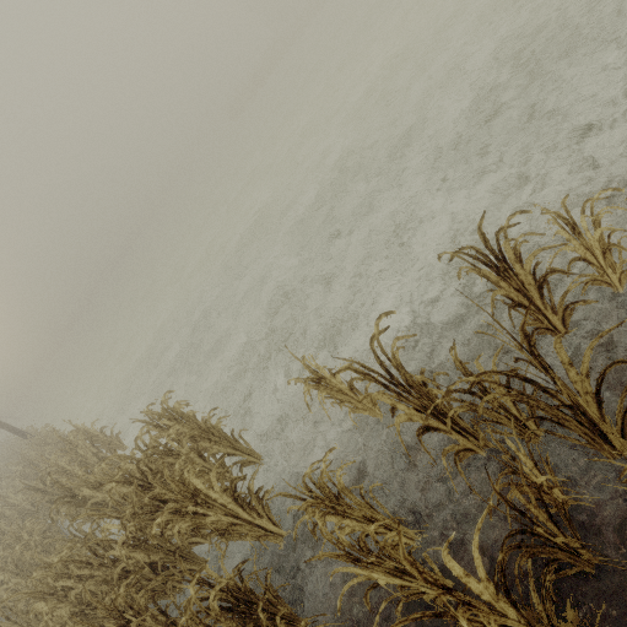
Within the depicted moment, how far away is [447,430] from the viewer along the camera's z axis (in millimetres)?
3584

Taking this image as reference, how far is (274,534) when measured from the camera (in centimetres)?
523

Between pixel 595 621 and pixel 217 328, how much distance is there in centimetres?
1052

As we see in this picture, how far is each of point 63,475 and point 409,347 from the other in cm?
950

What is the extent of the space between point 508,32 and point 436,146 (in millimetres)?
3180

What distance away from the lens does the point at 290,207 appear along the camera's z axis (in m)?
13.2

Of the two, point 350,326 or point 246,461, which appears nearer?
point 246,461

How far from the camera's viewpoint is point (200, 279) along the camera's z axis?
17.5 metres

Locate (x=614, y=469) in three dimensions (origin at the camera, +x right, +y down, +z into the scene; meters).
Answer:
(2.32, 1.19, 3.12)

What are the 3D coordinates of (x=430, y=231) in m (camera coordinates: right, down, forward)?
(1.97, -1.42, 6.61)

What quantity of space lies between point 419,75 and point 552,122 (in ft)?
21.5

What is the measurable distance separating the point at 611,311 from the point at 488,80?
631 centimetres

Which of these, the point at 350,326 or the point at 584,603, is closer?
the point at 584,603

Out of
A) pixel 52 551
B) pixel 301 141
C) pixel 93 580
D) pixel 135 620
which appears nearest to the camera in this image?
pixel 135 620

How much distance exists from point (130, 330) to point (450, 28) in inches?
908

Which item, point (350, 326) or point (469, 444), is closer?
point (469, 444)

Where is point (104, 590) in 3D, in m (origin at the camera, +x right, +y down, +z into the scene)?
(-2.98, 3.92, 5.80)

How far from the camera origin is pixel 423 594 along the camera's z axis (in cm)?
341

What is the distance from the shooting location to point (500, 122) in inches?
266

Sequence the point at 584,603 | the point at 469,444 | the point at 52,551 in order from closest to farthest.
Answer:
the point at 584,603 < the point at 469,444 < the point at 52,551
